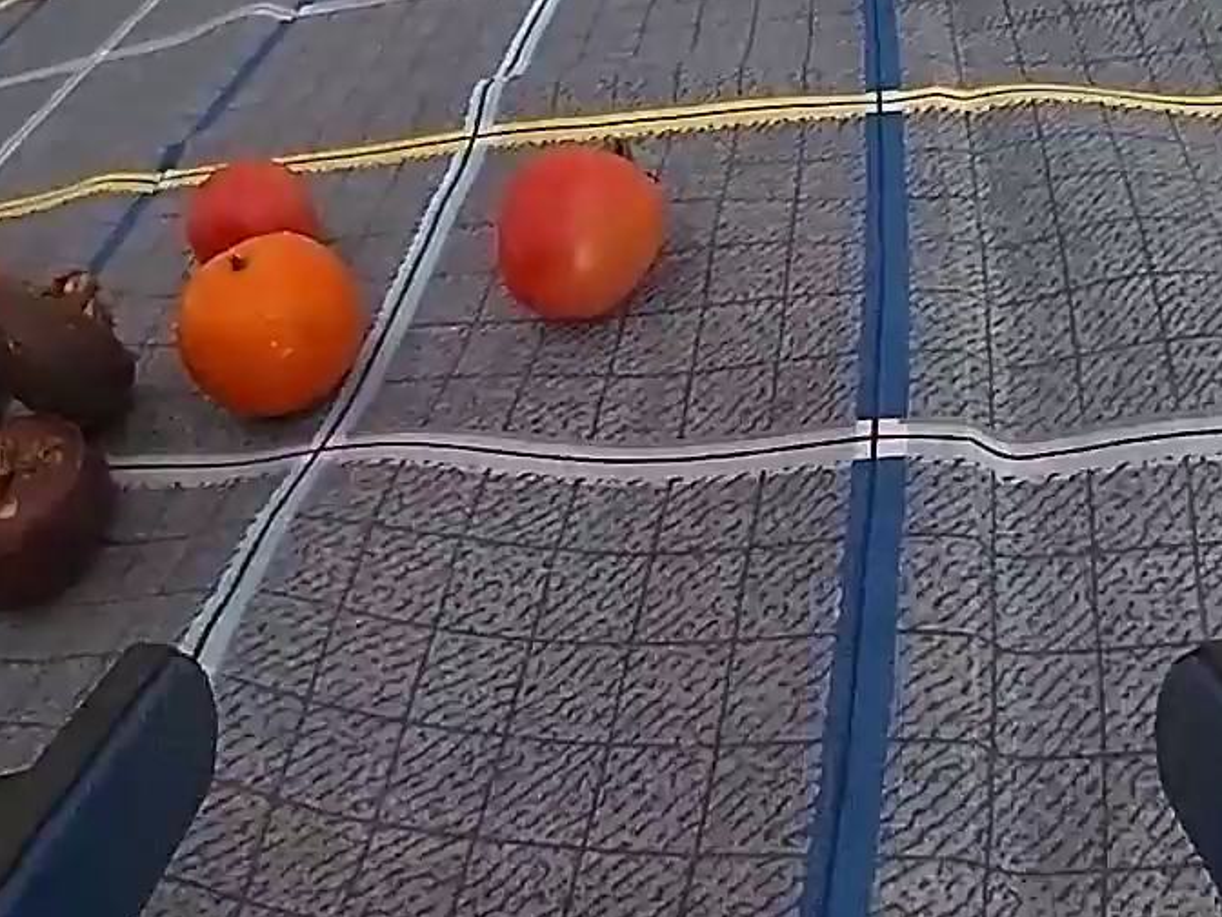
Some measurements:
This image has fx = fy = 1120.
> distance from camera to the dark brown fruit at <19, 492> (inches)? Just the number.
7.4
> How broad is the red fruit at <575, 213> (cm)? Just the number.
3.2
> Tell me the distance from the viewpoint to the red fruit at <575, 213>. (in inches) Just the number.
8.4
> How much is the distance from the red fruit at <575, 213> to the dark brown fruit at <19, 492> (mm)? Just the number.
123
